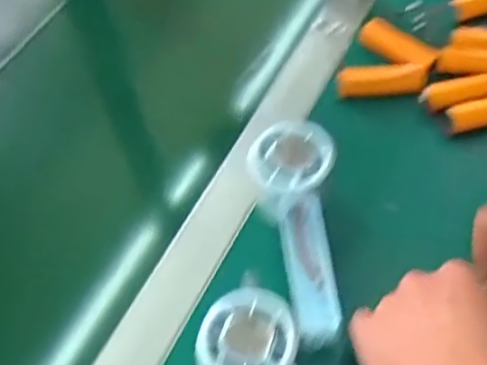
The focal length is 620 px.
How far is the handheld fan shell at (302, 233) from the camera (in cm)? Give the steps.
Endpoints: (297, 119), (306, 346)
True size ≈ 15.2 cm
Size in pixels = √((306 - 297)² + (346 - 119)²) = 227 px
Depth = focal length · true size / size in pixels = 620 · 15.2 / 227 = 41.5 cm
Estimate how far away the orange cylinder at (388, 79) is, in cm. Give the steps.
Endpoints: (336, 84), (428, 78)
True size ≈ 7.8 cm
Size in pixels = √((428 - 336)² + (84 - 78)²) = 92 px
Depth = focal length · true size / size in pixels = 620 · 7.8 / 92 = 52.6 cm
